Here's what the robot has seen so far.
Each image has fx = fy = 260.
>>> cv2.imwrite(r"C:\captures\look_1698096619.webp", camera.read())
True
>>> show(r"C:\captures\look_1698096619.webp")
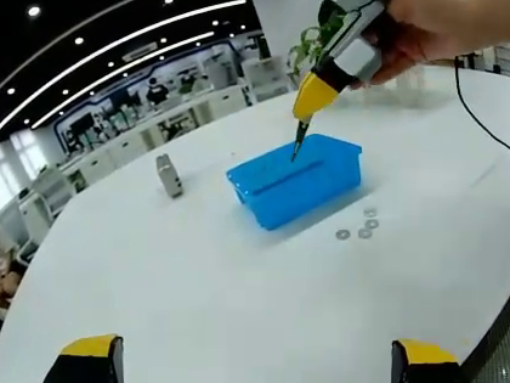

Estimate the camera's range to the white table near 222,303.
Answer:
Approximately 0.238 meters.
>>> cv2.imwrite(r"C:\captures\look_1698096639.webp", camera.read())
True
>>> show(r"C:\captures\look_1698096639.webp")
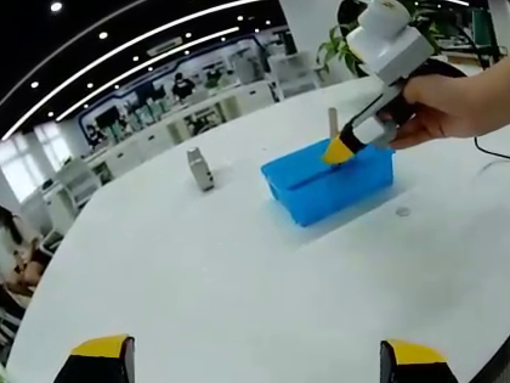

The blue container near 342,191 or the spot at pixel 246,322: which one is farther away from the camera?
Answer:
The blue container near 342,191.
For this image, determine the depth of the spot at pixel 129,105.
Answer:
Approximately 4.700 meters.
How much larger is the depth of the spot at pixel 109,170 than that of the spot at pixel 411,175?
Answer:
Approximately 2.202 meters.
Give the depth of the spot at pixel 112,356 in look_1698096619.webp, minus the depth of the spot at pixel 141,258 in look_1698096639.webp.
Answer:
-0.314 meters.
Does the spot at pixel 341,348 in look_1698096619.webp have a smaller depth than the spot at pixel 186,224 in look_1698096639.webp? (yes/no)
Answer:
Yes.
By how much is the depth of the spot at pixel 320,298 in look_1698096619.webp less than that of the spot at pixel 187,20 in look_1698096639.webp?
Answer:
3.684 meters.
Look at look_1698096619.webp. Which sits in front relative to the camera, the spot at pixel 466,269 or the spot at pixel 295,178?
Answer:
The spot at pixel 466,269.
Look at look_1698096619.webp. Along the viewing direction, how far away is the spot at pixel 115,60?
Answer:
Approximately 4.305 meters.
